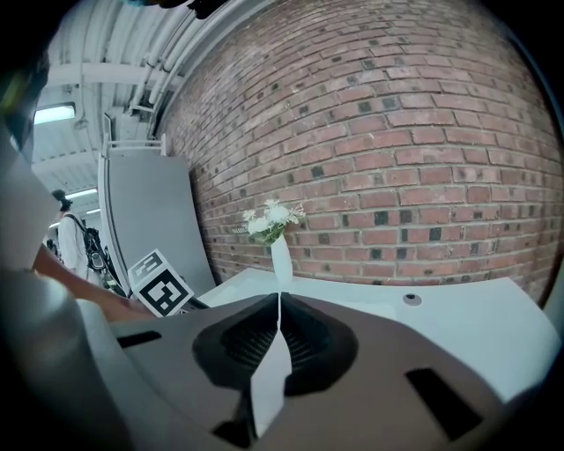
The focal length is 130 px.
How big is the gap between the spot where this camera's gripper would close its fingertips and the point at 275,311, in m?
0.018

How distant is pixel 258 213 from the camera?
0.588 meters

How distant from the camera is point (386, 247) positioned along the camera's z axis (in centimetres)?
35.3

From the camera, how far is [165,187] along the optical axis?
61.2 cm

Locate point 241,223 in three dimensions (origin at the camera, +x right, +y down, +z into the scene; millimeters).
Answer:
(-201, -23, 660)

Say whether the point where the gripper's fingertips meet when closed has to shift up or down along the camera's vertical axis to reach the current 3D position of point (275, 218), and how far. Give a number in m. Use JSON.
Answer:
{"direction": "up", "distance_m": 0.084}

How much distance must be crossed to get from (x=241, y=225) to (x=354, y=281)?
0.571 meters

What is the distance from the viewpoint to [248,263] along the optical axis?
2.325 ft

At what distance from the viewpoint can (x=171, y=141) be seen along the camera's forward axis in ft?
3.209

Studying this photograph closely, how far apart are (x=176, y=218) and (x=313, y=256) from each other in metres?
0.794

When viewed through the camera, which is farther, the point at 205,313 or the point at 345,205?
the point at 345,205

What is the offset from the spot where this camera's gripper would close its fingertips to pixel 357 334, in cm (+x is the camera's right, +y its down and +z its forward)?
(4.4, -0.1, -5.8)

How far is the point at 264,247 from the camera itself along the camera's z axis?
0.616 meters

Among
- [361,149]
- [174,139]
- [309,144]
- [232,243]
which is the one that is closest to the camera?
[361,149]

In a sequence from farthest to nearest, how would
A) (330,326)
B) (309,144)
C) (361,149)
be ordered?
(309,144) > (361,149) > (330,326)

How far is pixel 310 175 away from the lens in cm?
43.0

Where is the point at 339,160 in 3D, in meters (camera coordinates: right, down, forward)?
(0.182, -0.210, 0.370)

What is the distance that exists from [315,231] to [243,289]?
0.378 meters

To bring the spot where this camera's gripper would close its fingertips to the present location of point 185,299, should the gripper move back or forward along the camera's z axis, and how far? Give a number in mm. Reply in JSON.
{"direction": "forward", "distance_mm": 42}

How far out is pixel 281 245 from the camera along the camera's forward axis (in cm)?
47.8

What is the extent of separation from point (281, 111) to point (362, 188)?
41.2cm

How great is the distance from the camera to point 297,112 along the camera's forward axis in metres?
0.387

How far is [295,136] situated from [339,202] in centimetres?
28.0

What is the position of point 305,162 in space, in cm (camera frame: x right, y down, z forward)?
(8.3, -22.5, 42.7)

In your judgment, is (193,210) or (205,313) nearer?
(205,313)

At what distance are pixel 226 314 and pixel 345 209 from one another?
16.56 inches

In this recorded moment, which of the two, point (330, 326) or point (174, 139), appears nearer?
point (330, 326)
